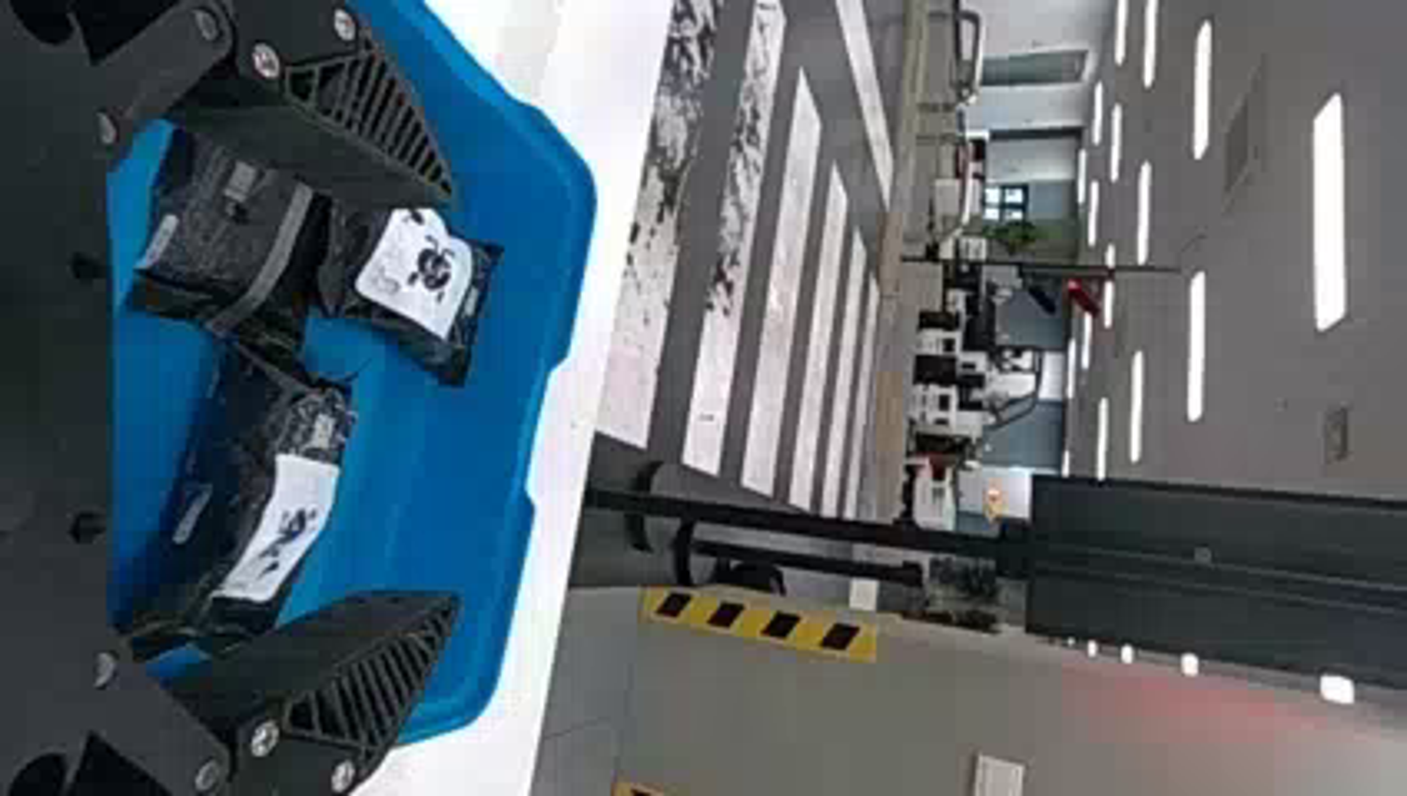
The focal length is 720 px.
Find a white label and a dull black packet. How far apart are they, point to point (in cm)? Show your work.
White label: pixel (306, 479), depth ≈ 29.8 cm
Dull black packet: pixel (257, 489), depth ≈ 27.6 cm
Difference in the image plane ≈ 0.7 cm
Depth difference = 29.8 - 27.6 = 2.2 cm
Total distance = √(difference in the image plane² + depth difference²) = √(0.7² + 2.2²) = 2.3 cm
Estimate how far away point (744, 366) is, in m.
3.32
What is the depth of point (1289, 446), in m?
4.10
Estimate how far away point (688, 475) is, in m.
2.79
